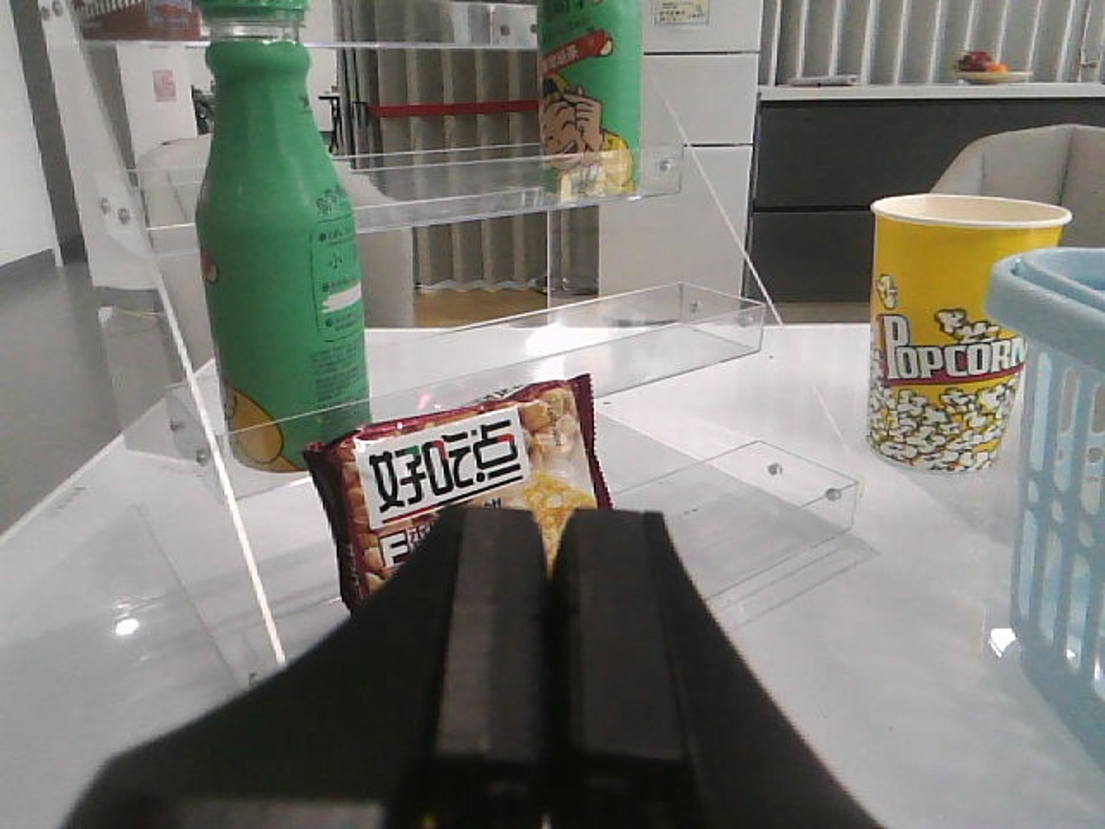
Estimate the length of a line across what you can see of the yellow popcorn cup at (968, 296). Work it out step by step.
Real span ~ 19.4 cm
Edges: (967, 470), (970, 196)
Span in pixels = sqrt((970 - 967)**2 + (470 - 196)**2) = 274 px
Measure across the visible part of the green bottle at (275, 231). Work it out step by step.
Real span ~ 6.4 cm
Edges: (198, 241), (354, 222)
Span in pixels = sqrt((354 - 198)**2 + (241 - 222)**2) = 157 px
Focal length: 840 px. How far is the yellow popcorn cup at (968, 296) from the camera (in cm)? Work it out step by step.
Depth = focal length * real span / span in pixels = 840 * 19.4 / 274 = 59.5 cm
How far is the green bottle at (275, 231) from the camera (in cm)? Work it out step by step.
Depth = focal length * real span / span in pixels = 840 * 6.4 / 157 = 34.2 cm
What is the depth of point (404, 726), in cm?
6.9
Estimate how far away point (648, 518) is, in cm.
11.2
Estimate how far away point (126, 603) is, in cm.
46.1
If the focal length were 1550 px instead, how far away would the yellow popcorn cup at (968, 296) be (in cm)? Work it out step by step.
Depth = focal length * real span / span in pixels = 1550 * 19.4 / 274 = 109.7 cm
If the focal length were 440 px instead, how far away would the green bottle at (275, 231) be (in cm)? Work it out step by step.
Depth = focal length * real span / span in pixels = 440 * 6.4 / 157 = 17.9 cm
